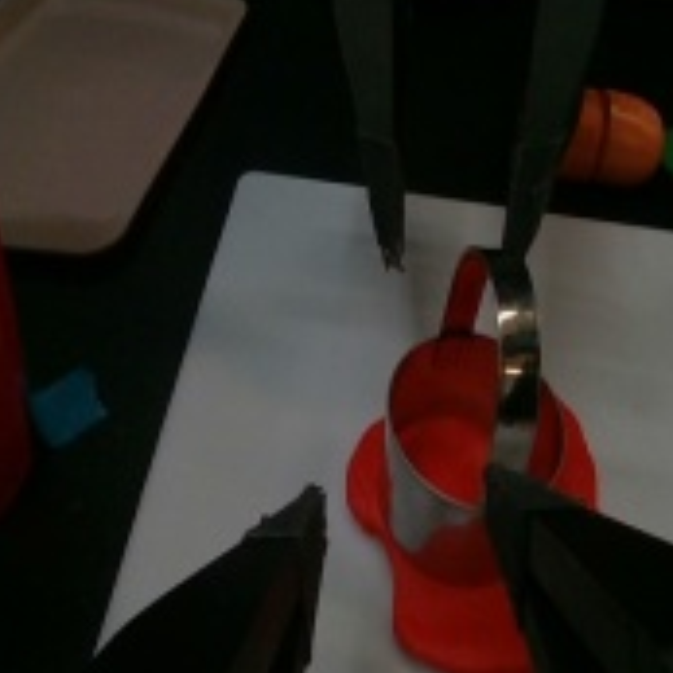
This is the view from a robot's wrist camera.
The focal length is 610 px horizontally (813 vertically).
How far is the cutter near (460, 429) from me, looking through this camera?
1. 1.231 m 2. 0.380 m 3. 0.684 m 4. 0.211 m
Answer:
4
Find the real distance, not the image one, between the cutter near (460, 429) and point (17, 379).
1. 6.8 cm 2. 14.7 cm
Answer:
2
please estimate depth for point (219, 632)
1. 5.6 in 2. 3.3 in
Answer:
2
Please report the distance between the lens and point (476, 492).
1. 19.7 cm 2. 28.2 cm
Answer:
1
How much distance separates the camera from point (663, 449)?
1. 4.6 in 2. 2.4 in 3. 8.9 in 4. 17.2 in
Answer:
3
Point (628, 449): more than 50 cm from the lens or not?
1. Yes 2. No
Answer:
2
